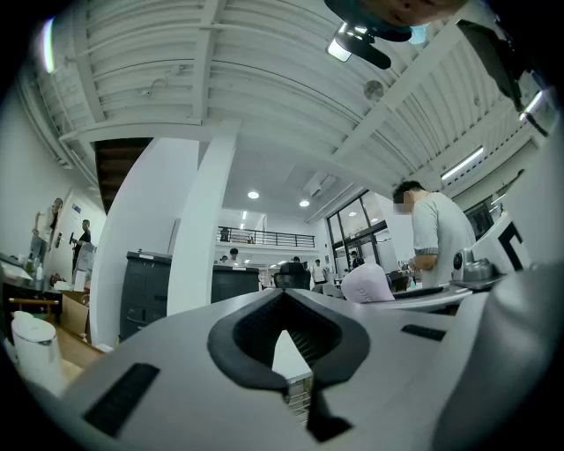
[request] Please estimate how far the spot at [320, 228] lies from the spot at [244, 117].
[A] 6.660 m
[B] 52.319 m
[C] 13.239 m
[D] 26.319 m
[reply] [A]
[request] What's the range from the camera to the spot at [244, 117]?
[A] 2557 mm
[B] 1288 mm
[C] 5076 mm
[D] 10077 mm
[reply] [B]
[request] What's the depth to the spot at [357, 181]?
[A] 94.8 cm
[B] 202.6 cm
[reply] [B]
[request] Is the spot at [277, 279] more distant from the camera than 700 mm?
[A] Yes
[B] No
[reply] [A]
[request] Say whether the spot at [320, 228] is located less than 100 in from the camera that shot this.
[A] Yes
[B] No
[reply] [B]
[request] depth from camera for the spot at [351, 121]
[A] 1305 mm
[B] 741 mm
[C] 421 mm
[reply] [A]
